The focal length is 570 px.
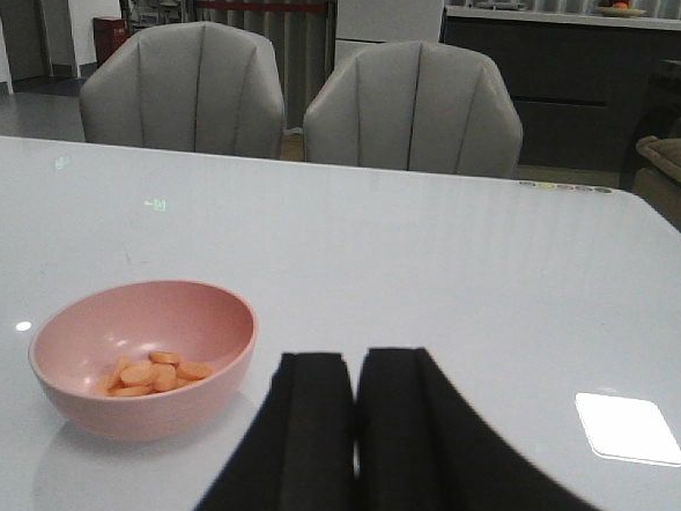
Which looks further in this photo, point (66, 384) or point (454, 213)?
point (454, 213)

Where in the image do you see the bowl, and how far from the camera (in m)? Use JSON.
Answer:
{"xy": [143, 407], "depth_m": 0.314}

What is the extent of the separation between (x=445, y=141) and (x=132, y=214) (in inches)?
31.77

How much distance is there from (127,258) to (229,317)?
22.3cm

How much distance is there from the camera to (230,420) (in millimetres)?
378

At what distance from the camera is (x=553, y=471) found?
1.162 feet

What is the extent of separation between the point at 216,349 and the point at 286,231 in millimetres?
266

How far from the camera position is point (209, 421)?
0.376 m

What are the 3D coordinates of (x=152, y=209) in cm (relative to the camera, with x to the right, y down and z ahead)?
(-23.1, -5.6, 70.0)

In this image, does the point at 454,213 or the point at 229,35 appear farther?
the point at 229,35

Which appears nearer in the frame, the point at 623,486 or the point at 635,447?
the point at 623,486

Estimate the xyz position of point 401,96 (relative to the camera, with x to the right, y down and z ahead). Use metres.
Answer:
(0.142, -0.368, 1.308)

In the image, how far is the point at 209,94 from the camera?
1.379 metres

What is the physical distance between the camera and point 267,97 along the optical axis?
4.204 ft

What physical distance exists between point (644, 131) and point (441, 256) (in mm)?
1675

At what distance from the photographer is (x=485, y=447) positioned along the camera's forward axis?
85mm

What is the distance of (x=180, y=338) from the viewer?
0.422 meters

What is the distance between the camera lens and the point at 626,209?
0.790 m
